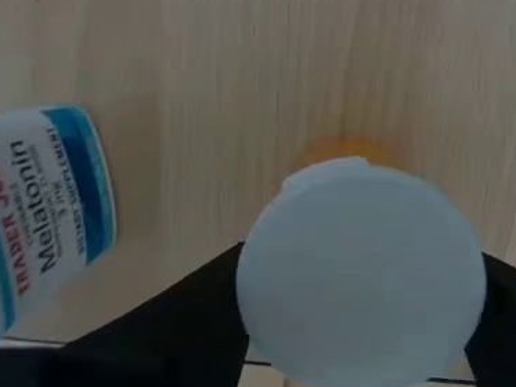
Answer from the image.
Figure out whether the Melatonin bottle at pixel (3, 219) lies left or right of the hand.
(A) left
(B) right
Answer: (A)
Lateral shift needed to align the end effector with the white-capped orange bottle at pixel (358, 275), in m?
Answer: Left: 0.003 metres
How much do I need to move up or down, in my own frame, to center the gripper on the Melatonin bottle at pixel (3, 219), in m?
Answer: Up: 0.017 metres
